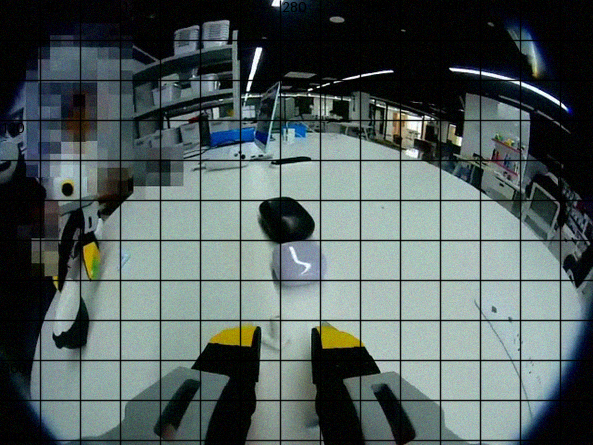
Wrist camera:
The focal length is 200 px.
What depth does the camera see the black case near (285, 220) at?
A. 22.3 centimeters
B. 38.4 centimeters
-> A
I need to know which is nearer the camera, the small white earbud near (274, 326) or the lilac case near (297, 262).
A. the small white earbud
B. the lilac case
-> A
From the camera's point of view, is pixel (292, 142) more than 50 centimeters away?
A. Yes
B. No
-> A
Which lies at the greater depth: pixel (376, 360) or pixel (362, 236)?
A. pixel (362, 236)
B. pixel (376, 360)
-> A
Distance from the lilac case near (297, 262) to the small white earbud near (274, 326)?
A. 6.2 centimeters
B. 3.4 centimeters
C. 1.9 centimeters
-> A
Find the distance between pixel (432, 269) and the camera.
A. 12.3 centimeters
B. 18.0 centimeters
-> B
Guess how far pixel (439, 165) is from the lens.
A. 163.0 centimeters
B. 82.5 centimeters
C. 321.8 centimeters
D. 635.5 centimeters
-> C
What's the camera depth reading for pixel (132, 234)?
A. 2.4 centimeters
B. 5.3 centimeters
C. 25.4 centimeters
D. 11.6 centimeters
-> C
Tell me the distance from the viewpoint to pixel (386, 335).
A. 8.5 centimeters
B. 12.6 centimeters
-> B
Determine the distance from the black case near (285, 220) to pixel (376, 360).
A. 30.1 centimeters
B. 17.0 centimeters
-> B
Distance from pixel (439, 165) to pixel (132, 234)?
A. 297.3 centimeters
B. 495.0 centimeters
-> B
